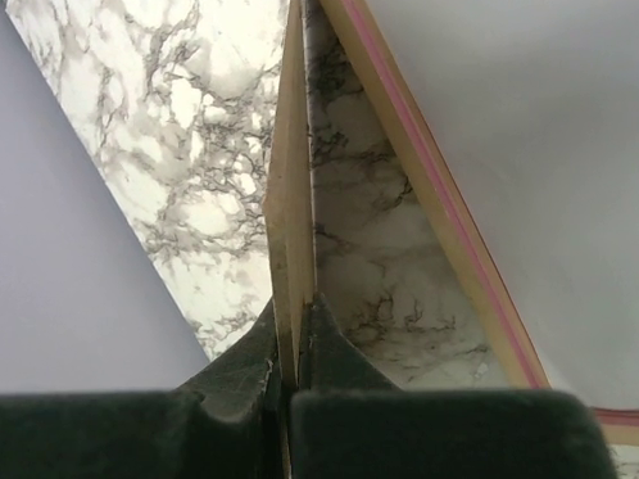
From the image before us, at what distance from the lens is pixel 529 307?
32.2 cm

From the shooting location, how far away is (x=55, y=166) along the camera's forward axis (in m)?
0.696

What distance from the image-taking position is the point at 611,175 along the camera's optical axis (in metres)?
0.254

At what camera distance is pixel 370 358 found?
463 millimetres

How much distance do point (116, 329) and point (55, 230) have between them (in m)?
0.157

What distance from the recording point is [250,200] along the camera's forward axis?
474mm

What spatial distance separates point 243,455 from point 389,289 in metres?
0.360

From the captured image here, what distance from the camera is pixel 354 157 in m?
0.364

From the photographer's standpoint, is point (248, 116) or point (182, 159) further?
point (182, 159)

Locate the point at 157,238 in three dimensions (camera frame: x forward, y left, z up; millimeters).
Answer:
(648, 208, 2)

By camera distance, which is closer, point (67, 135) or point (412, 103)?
point (412, 103)

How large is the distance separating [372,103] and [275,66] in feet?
0.331

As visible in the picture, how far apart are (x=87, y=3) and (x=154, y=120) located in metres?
0.133

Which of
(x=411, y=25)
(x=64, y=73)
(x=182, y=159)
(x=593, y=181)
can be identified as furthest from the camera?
(x=64, y=73)

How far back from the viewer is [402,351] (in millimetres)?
428

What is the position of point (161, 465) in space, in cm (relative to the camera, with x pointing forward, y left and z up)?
(3.5, 1.1, -1.6)

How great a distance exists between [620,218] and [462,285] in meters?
0.105

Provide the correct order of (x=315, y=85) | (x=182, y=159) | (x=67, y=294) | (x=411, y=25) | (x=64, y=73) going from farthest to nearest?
(x=67, y=294)
(x=64, y=73)
(x=182, y=159)
(x=315, y=85)
(x=411, y=25)

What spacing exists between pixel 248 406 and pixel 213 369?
2.2 centimetres

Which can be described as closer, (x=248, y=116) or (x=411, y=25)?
(x=411, y=25)

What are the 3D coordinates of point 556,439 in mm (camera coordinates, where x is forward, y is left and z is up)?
(31, -15, -13)

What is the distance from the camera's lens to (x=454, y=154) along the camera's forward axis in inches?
12.18

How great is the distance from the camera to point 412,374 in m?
0.433
